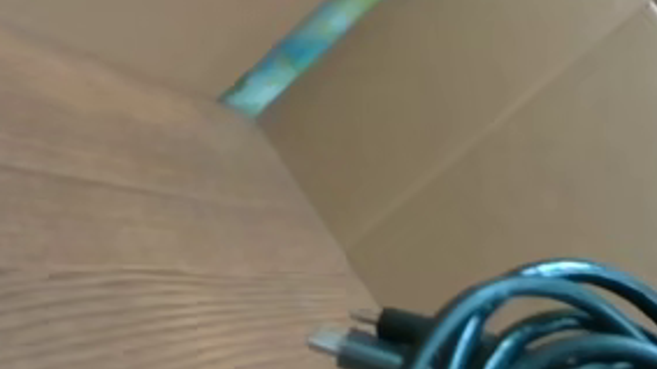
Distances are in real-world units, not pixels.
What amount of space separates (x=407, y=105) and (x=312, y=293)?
267mm

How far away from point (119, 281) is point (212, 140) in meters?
0.316

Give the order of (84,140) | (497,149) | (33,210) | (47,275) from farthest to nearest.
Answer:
1. (497,149)
2. (84,140)
3. (33,210)
4. (47,275)

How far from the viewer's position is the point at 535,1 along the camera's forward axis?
32.67 inches

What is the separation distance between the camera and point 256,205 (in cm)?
79.1

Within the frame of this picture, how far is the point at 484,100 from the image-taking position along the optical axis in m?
0.844

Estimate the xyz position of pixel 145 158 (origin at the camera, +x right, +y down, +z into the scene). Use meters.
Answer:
(-0.160, -0.021, 0.668)

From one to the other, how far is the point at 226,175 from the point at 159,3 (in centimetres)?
17.7

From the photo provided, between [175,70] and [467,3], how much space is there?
33.4 centimetres

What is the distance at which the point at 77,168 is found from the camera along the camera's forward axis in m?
0.577

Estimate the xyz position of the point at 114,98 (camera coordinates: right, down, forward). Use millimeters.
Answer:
(-195, -78, 706)

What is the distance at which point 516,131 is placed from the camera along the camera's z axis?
2.698 feet

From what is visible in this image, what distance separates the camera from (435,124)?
86.8 cm

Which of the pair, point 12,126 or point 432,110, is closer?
point 12,126

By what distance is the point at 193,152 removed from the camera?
75.8 centimetres

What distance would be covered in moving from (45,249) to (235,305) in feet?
0.587

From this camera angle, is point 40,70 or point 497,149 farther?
point 497,149

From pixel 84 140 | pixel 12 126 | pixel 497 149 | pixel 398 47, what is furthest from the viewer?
pixel 398 47

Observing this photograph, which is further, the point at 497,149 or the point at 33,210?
the point at 497,149

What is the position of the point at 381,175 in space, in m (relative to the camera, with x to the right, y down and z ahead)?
(0.063, -0.010, 0.892)

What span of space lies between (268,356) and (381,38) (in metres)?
0.455

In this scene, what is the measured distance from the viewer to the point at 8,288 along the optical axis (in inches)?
17.06

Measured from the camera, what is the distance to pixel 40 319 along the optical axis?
43.6cm
